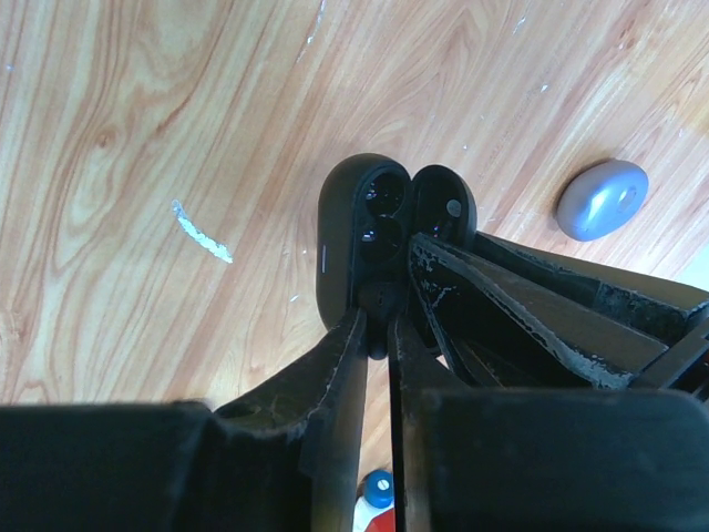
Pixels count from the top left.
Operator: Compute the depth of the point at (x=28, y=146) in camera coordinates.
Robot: 12.4 cm.
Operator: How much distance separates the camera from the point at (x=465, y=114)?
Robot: 19.5 cm.
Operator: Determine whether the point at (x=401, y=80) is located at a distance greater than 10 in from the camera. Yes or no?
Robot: No.
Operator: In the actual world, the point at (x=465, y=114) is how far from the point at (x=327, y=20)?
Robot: 7.7 cm.
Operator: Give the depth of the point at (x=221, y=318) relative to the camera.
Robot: 19.5 cm.
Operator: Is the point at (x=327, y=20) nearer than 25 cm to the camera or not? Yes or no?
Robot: Yes.
